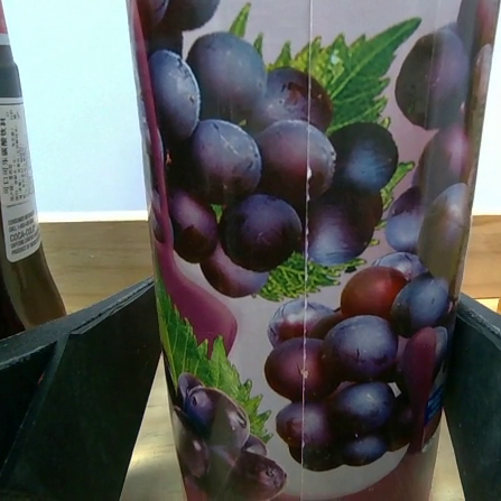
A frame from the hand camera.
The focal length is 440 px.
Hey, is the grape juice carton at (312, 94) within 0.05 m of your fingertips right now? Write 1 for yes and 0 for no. 0
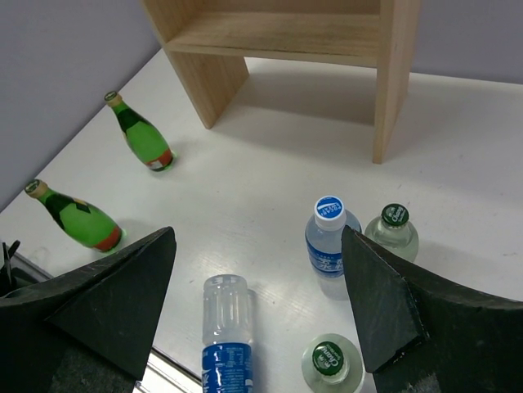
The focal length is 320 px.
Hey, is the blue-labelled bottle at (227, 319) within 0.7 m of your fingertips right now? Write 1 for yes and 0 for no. 1
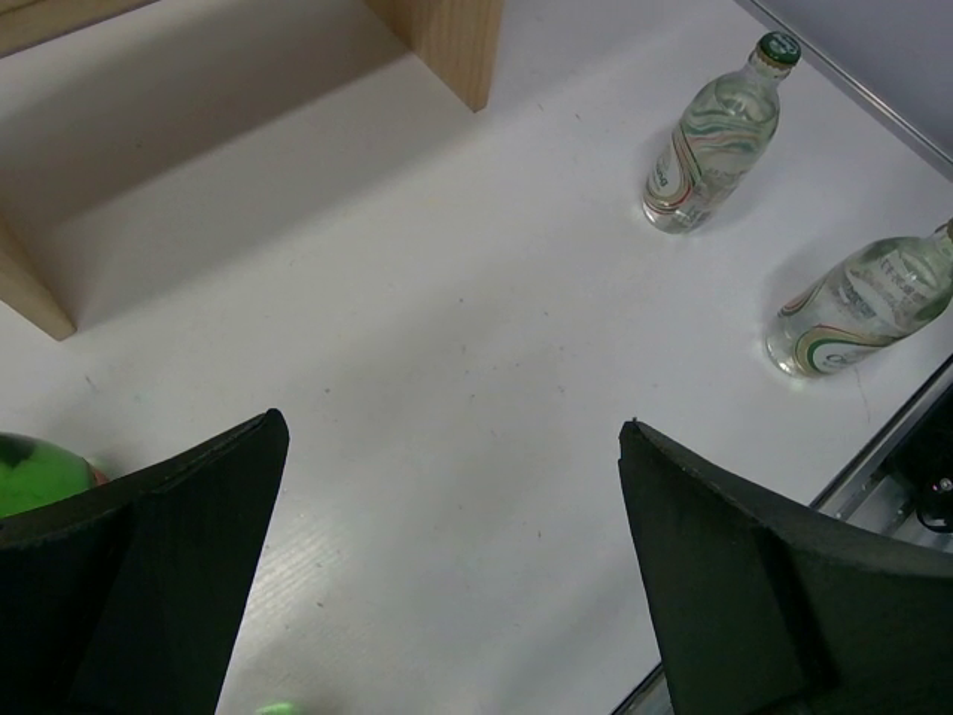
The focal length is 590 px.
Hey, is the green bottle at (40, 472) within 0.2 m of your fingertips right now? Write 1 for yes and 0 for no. 0
